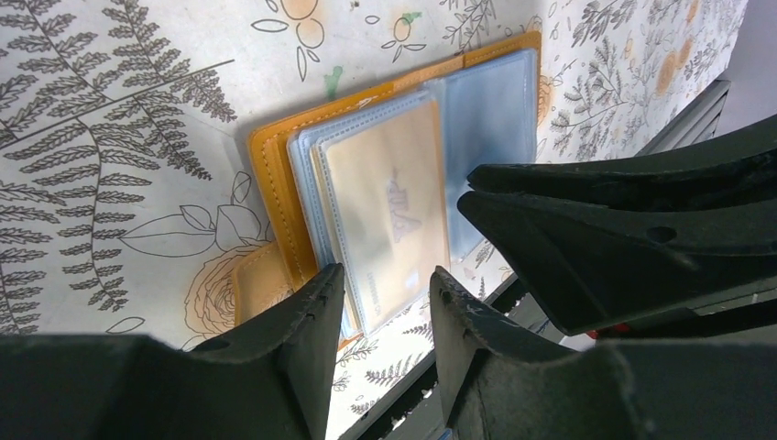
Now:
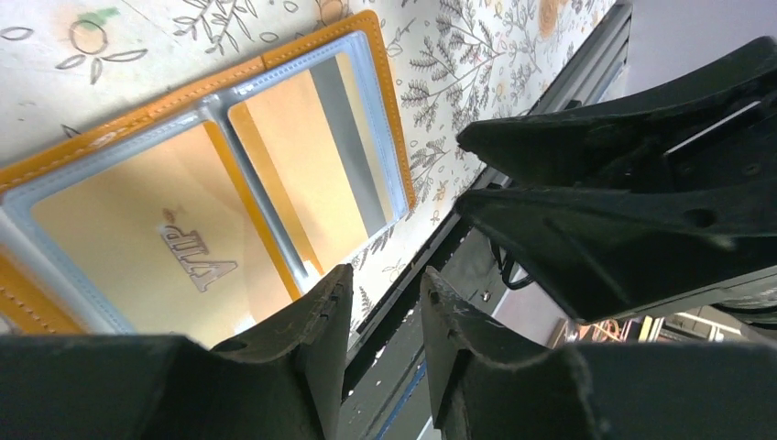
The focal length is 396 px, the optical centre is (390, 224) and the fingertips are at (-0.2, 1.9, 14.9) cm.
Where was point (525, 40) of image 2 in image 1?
[643, 95]
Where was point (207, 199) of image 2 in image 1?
[420, 165]
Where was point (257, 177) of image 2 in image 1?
[451, 156]
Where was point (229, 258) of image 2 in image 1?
[418, 218]
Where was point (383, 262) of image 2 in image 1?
[501, 261]
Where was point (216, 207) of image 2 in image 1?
[423, 174]
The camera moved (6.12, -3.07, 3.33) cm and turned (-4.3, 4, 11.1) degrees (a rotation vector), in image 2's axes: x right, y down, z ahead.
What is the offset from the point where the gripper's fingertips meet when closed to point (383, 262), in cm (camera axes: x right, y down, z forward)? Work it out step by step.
Same point in image 1: (501, 261)
Lens distortion: small
Corrected for the turn = (501, 261) rotated by (4.3, -4, -11.1) degrees = (474, 212)
Parallax in x = 474 - 383 = 91 px
Pixels from centre = 474 - 390 = 84 px
Depth = (focal length * move right - pixels from centre * move ahead) / parallax = (396 * 6.12 - 84 * 3.33) / 91 = (2423.52 - 279.72) / 91 = 2143.8 / 91 = 23.6 cm
Right of the camera = (x - centre x) * depth / focal length = (383 - 390) * 23.6 / 396 = -0.4 cm
Down from the camera = (y - centre y) * depth / focal length = (262 - 224) * 23.6 / 396 = 2.3 cm
Offset = (right, down, depth) - fingertips = (-0.4, 2.3, 23.6) - (-0.2, 1.9, 14.9) = (-0.2, 0.4, 8.7) cm
If I closed now, would that point be between the fingertips? no
